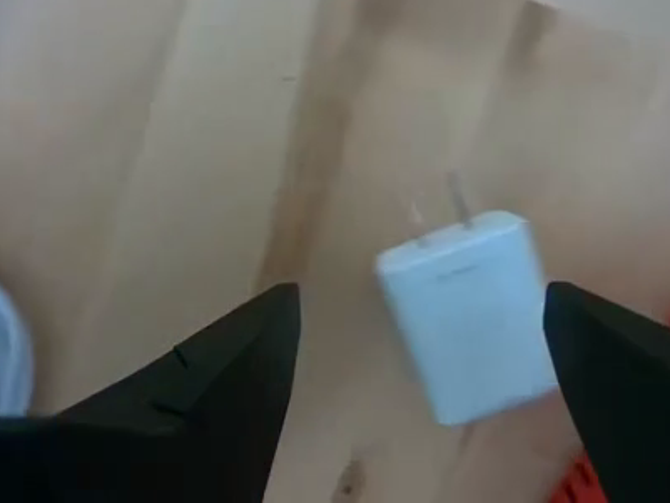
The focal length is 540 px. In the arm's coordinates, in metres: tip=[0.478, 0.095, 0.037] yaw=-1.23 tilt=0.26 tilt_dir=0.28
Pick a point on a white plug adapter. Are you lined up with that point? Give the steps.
White plug adapter: at (466, 316)
Where the gripper would land: (417, 278)
Error right in the image ≈ 0.012 m
Error up in the image ≈ -0.009 m
Image right, in the arm's axes = (cos(yaw), sin(yaw)) = (cos(-1.23), sin(-1.23)) = (0.334, -0.942)
Image up, in the arm's axes = (-sin(yaw), cos(yaw)) = (0.942, 0.334)
Move = error right · image right + error up · image up = 0.012 · (0.334, -0.942) + (-0.009) · (0.942, 0.334) = (-0.004, -0.014) m
New position = tip + move = (0.478, 0.095) + (-0.004, -0.014) = (0.474, 0.081) m
Distance to move = √((-0.004)² + (-0.014)²) = 0.015 m
Lined up (within 0.02 m)? 0.015 < 0.02, so yes
